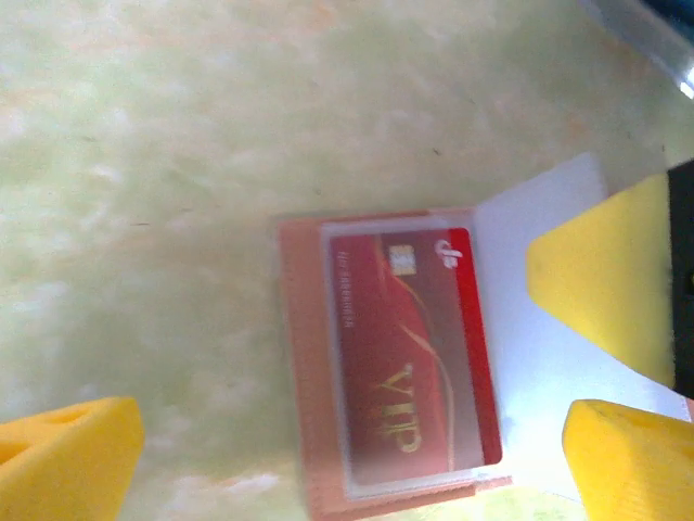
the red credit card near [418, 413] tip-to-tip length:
8.8cm
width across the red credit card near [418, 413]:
5.5cm
